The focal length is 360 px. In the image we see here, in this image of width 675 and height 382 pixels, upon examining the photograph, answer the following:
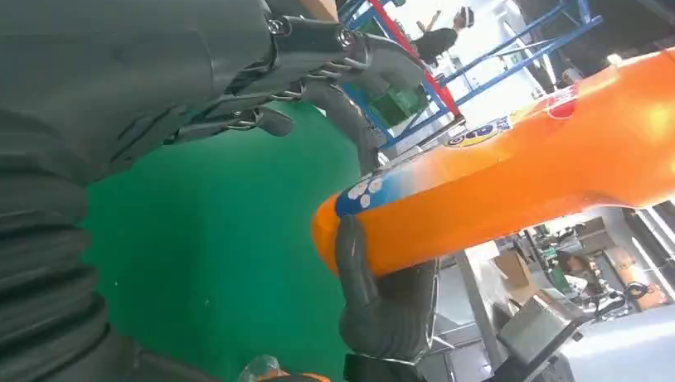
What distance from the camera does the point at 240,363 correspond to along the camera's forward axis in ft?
1.438

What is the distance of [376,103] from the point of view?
3587mm

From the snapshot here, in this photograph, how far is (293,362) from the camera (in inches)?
19.88

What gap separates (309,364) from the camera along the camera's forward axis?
528 mm

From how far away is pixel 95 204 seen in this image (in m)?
0.390

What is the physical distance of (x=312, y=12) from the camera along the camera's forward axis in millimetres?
1051

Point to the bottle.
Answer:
(524, 172)

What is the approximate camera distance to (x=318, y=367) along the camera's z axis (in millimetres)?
540
